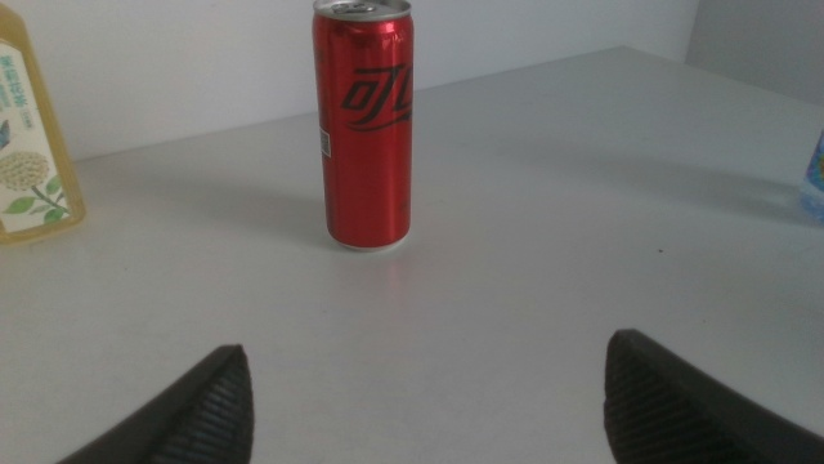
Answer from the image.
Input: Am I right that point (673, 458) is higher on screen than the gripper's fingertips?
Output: No.
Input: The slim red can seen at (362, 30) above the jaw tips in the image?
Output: Yes.
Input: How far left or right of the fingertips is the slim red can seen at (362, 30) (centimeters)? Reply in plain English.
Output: Laterally, the slim red can seen at (362, 30) lies away from the gripper tips by 2.8 cm to the left.
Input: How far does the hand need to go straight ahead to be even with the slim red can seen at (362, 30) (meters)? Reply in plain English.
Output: To be level with the slim red can seen at (362, 30), the gripper must still advance 0.206 m.
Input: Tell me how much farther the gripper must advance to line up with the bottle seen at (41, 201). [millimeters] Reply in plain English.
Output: Looking down the gripper's axis, the fingertips are behind the bottle seen at (41, 201) by 282 mm.
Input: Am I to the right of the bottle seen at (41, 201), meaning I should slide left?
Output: Yes
